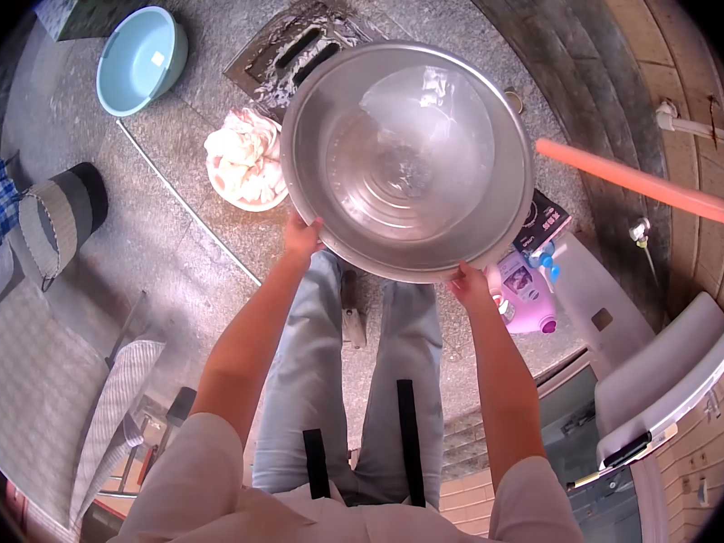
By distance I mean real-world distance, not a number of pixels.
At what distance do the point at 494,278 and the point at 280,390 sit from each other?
0.637m

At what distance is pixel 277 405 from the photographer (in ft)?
1.485

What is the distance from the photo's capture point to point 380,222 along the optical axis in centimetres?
70.0

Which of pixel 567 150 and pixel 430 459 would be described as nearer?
pixel 567 150

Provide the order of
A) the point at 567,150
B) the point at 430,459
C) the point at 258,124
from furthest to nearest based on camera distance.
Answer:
the point at 258,124 > the point at 430,459 > the point at 567,150

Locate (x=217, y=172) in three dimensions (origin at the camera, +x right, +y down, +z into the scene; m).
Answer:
(-0.381, -0.265, 0.634)

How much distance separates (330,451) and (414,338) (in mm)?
303

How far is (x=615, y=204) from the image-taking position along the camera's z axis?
1.858ft

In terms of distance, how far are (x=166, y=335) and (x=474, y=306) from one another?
4.935 ft

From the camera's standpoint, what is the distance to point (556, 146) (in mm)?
332

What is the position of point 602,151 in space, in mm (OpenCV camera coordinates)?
(644, -329, 479)

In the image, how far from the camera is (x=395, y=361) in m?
0.553

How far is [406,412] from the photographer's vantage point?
46.8 centimetres

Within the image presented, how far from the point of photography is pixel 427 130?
0.621 metres

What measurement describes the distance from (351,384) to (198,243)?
3.176 feet

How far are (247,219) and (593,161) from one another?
0.974 metres

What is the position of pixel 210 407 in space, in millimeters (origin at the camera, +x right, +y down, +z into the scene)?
(-161, 143, 238)

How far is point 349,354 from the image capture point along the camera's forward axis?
1205 millimetres

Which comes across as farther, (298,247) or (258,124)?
(258,124)

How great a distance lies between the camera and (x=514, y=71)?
1.819 feet

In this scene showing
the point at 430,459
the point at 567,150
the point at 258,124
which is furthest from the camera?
the point at 258,124

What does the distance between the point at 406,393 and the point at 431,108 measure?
66.1 centimetres
